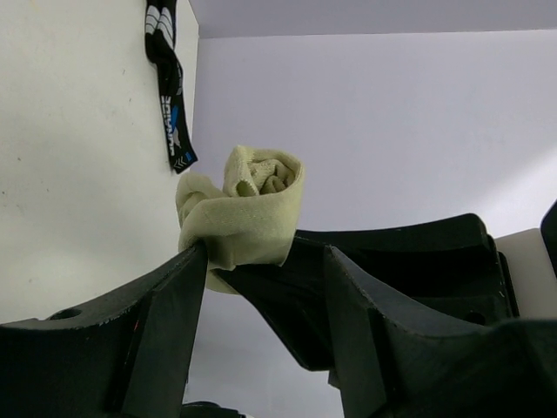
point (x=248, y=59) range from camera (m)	0.795
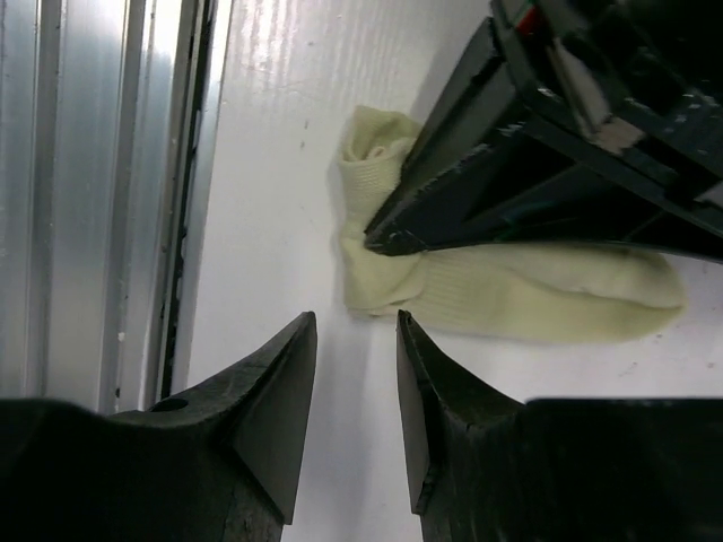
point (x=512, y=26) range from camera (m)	0.117
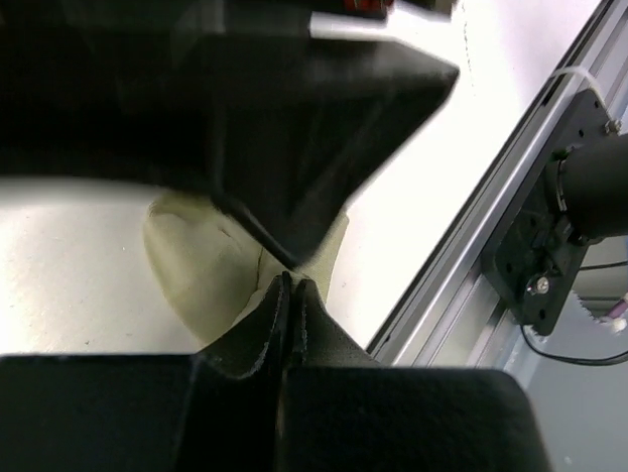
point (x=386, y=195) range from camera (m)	0.205
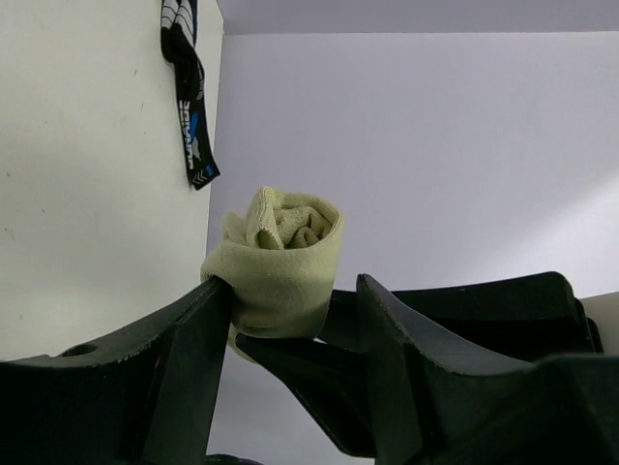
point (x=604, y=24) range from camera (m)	0.710
